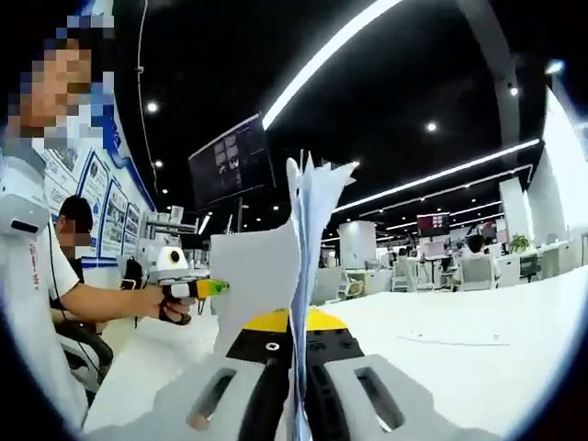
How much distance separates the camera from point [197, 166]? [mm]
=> Estimated at 1021 mm.
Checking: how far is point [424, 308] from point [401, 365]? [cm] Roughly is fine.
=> Somewhere around 43 cm.
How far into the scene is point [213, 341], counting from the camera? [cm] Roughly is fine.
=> 36 cm from the camera.
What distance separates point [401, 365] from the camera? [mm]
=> I'd estimate 228 mm.
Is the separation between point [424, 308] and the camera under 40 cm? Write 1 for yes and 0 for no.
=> 0
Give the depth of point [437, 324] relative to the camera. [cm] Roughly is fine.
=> Roughly 36 cm.
